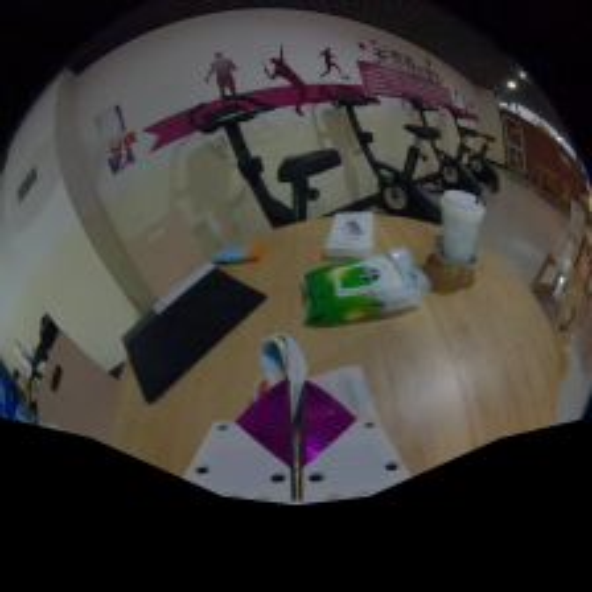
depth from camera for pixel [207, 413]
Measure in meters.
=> roughly 0.297 m
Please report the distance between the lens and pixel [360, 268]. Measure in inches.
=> roughly 15.6 in
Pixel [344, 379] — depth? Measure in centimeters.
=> roughly 28.2 cm
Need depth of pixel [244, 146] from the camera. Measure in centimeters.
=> roughly 122.4 cm
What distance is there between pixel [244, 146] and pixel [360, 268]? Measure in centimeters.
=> roughly 129.7 cm
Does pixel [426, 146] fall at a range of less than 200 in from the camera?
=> yep
